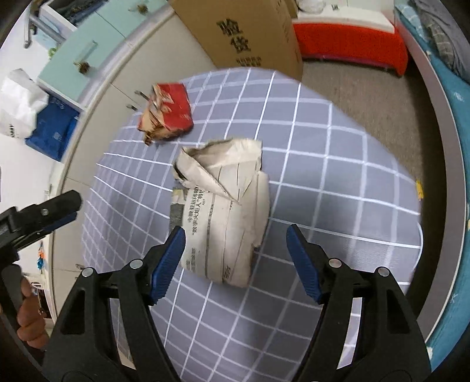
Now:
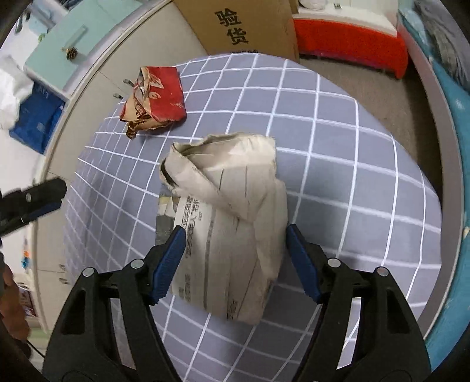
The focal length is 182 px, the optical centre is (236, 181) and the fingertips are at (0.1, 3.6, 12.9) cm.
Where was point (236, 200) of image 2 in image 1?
[230, 188]
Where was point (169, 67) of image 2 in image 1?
[177, 84]
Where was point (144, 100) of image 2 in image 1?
[158, 113]
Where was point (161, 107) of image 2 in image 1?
[172, 119]
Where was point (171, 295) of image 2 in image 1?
[180, 269]
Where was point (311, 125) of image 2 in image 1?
[291, 127]
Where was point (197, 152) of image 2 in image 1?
[201, 154]
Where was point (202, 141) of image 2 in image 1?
[204, 145]
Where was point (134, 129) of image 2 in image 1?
[151, 137]
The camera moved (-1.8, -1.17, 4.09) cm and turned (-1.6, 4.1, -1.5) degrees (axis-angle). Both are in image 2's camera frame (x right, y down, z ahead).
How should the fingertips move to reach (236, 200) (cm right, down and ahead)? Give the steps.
Match in image 1: (230, 188)
Lens distortion: small
Without the rotation = (230, 188) rotated by (1.6, -4.1, 1.5) degrees = (217, 183)
Parallax in x = 217 − 236 = -19 px
Pixels from centre = 217 − 236 = -19 px
Depth = (focal length × move right − pixels from centre × move ahead) / parallax = (182 × (-1.8) − (-19) × 4.09) / (-19) = (-327.6 − (-77.71)) / (-19) = -249.89 / (-19) = 13.2 cm
Right of the camera = (x − centre x) × depth / focal length = (236 − 236) × 13.2 / 182 = 0.0 cm
Down from the camera = (y − centre y) × depth / focal length = (200 − 181) × 13.2 / 182 = 1.4 cm
Offset = (right, down, depth) − fingertips = (0.0, 1.4, 13.2) − (0.1, 3.6, 12.9) = (-0.1, -2.2, 0.3) cm
If I closed now, would that point be between the fingertips? no
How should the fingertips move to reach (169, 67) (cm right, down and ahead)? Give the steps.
Match in image 1: (177, 84)
Lens distortion: too large to triangulate
Depth by eye ≈ 21.5 cm
Right of the camera ≈ -9.8 cm
Down from the camera ≈ -16.7 cm
Offset = (right, down, depth) − fingertips = (-9.8, -16.7, 21.5) − (0.1, 3.6, 12.9) = (-9.9, -20.3, 8.6) cm
If I closed now, would that point be between the fingertips? no
